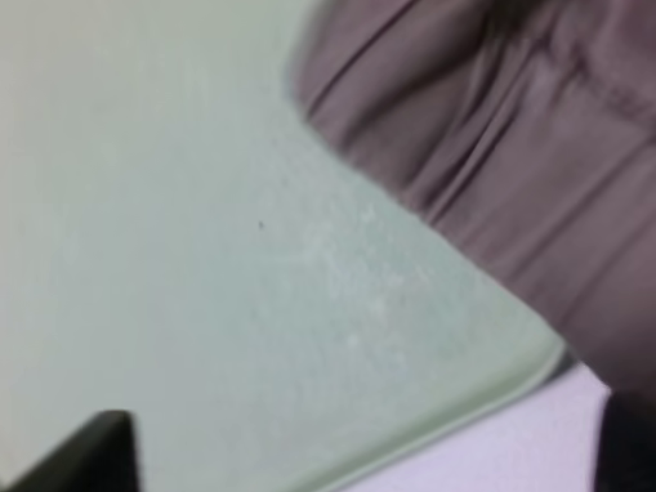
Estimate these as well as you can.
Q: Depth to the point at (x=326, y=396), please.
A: It's about 26.1 centimeters away.
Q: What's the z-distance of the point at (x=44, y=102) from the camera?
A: It's about 30.6 centimeters away.
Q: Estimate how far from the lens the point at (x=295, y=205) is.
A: I'd say 25.9 centimeters.
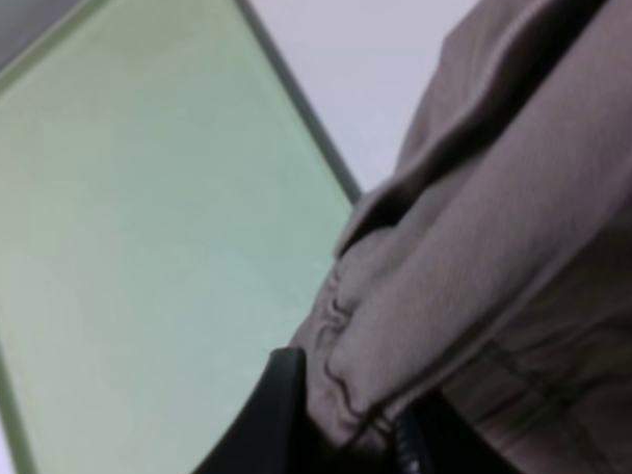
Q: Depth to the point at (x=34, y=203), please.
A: It's about 45.4 centimeters away.
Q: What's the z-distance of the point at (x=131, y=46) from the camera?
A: It's about 44.3 centimeters away.
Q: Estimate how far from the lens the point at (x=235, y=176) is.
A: I'd say 38.4 centimeters.
